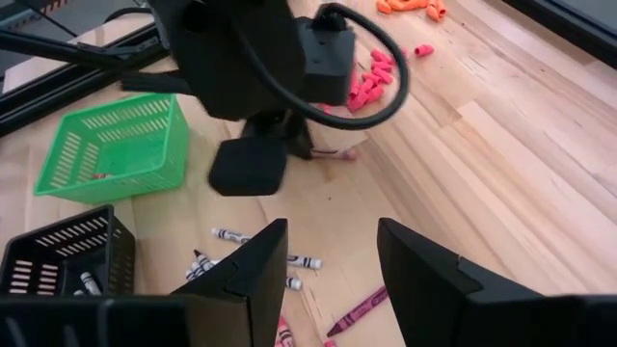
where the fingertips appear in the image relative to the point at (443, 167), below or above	Below.
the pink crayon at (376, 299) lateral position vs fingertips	Right by 5 centimetres.
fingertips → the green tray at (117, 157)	39 centimetres.
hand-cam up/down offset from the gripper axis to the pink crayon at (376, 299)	Down by 13 centimetres.
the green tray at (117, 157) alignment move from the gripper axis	Left by 26 centimetres / down by 6 centimetres.
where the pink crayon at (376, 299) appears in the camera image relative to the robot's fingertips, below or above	Below.
